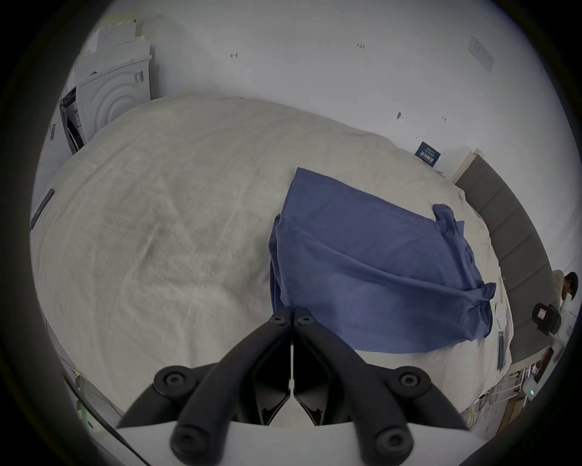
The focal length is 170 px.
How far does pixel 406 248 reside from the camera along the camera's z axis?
30.5 cm

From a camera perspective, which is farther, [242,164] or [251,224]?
[242,164]

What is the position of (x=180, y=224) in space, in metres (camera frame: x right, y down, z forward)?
(-0.171, -0.014, 0.228)

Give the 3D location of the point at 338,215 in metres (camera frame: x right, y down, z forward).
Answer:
(0.086, -0.033, 0.306)

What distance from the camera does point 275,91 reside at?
0.735 m

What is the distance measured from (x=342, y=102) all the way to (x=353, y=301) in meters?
0.970

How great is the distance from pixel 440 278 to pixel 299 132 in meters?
0.584

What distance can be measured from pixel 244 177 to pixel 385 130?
928 mm

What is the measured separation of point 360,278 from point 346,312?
58 millimetres

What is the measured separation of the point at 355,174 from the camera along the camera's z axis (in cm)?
41.7

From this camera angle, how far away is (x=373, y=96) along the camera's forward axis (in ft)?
2.137

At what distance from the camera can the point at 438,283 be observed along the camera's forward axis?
27.4 centimetres

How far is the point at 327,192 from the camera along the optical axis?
33.4 cm

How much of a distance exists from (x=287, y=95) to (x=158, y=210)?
912mm

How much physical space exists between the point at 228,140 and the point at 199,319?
410mm

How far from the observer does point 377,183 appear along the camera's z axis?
1.396ft

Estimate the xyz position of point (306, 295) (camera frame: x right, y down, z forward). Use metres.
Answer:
(0.019, 0.078, 0.208)

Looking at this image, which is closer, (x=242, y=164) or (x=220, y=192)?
(x=220, y=192)

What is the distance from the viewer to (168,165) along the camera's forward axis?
0.959ft

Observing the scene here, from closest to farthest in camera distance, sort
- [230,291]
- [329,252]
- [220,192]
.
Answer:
[230,291] < [329,252] < [220,192]

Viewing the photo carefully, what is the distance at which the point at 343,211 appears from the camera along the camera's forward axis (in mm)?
315

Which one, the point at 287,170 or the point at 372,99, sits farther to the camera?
the point at 372,99

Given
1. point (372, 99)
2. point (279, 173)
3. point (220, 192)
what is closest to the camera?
point (220, 192)
